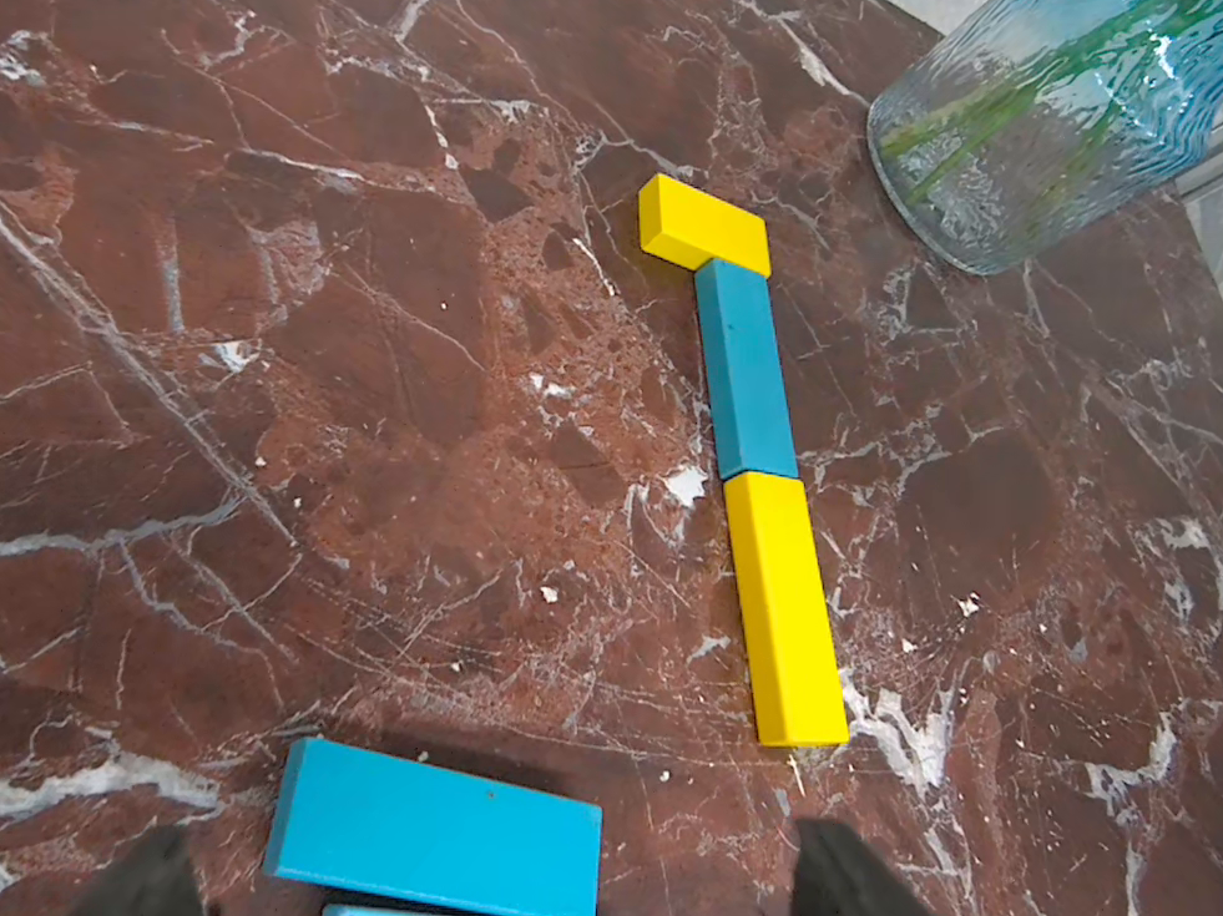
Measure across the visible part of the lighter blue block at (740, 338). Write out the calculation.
True span ≈ 8.8 cm
Edge pixels: (731, 264), (758, 471)
Span in pixels = √((758 - 731)² + (471 - 264)²) = 209 px
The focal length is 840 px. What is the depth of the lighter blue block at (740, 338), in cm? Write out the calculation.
Depth = focal length × true span / span in pixels = 840 × 8.8 / 209 = 35.4 cm
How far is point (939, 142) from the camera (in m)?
0.458
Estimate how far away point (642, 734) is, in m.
0.272
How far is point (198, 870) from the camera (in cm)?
20.3
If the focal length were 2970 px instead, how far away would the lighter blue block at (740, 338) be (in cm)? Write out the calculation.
Depth = focal length × true span / span in pixels = 2970 × 8.8 / 209 = 125.1 cm
